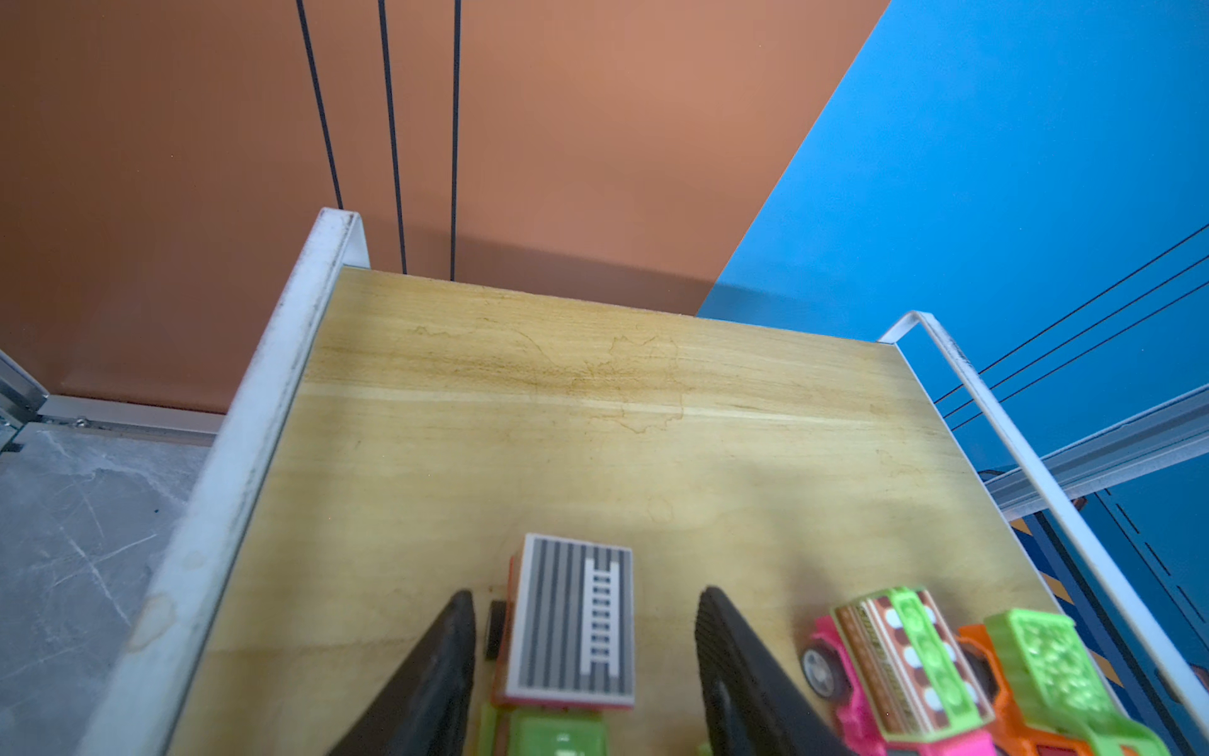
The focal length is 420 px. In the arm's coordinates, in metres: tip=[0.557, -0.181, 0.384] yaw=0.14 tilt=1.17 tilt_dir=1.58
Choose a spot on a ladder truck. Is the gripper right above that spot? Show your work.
Ladder truck: pixel (569, 623)
Where the gripper would land: (586, 615)
Error right in the picture ≈ -0.006 m
Error up in the picture ≈ -0.003 m
Picture right, in the arm's axes = (cos(yaw), sin(yaw)) = (cos(0.14), sin(0.14)) = (0.990, 0.140)
Picture up, in the arm's axes = (-sin(yaw), cos(yaw)) = (-0.140, 0.990)
Move = error right × picture right + error up × picture up = -0.006 × (0.990, 0.140) + (-0.003) × (-0.140, 0.990) = (-0.006, -0.004) m
Target = tip + move = (0.557, -0.181) + (-0.006, -0.004) = (0.551, -0.185) m
Distance to move = √((-0.006)² + (-0.004)²) = 0.007 m
Lined up (within 0.02 m)? 0.007 < 0.02, so yes
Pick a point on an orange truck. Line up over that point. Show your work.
Orange truck: pixel (1046, 674)
Where the gripper would land: (586, 615)
Error right in the picture ≈ 0.137 m
Error up in the picture ≈ -0.008 m
Picture right, in the arm's axes = (cos(yaw), sin(yaw)) = (cos(0.14), sin(0.14)) = (0.990, 0.140)
Picture up, in the arm's axes = (-sin(yaw), cos(yaw)) = (-0.140, 0.990)
Move = error right × picture right + error up × picture up = 0.137 × (0.990, 0.140) + (-0.008) × (-0.140, 0.990) = (0.137, 0.011) m
Target = tip + move = (0.557, -0.181) + (0.137, 0.011) = (0.694, -0.170) m
Distance to move = √(0.137² + 0.011²) = 0.137 m
Lined up before the move (within 0.02 m)? 0.137 ≥ 0.02, so no
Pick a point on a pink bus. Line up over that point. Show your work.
Pink bus: pixel (896, 660)
Where the gripper would land: (586, 615)
Error right in the picture ≈ 0.081 m
Error up in the picture ≈ -0.006 m
Picture right, in the arm's axes = (cos(yaw), sin(yaw)) = (cos(0.14), sin(0.14)) = (0.990, 0.140)
Picture up, in the arm's axes = (-sin(yaw), cos(yaw)) = (-0.140, 0.990)
Move = error right × picture right + error up × picture up = 0.081 × (0.990, 0.140) + (-0.006) × (-0.140, 0.990) = (0.081, 0.005) m
Target = tip + move = (0.557, -0.181) + (0.081, 0.005) = (0.638, -0.176) m
Distance to move = √(0.081² + 0.005²) = 0.081 m
Lined up before the move (within 0.02 m)? 0.081 ≥ 0.02, so no
